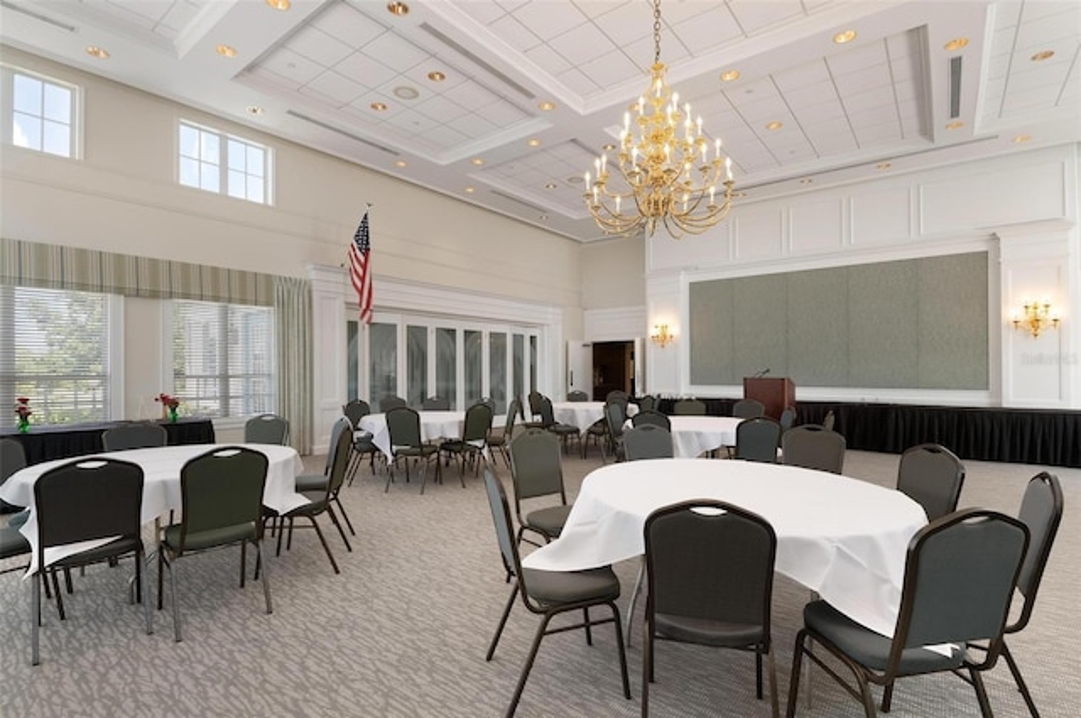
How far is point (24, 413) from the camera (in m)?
5.51
